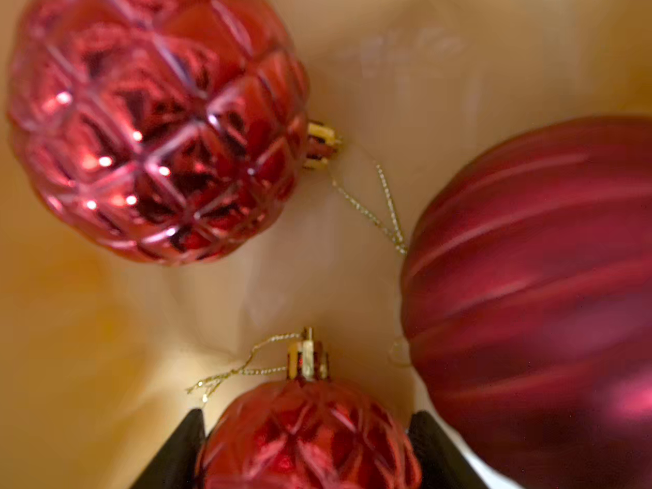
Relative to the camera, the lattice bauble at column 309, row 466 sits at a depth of 2.4 inches.
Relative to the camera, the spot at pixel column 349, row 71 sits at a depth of 3.5 inches.
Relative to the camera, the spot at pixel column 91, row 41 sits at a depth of 2.0 inches.
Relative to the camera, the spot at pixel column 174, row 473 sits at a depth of 2.5 inches.
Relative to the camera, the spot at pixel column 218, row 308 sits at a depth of 4.4 inches.
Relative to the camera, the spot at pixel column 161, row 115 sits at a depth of 2.0 inches.
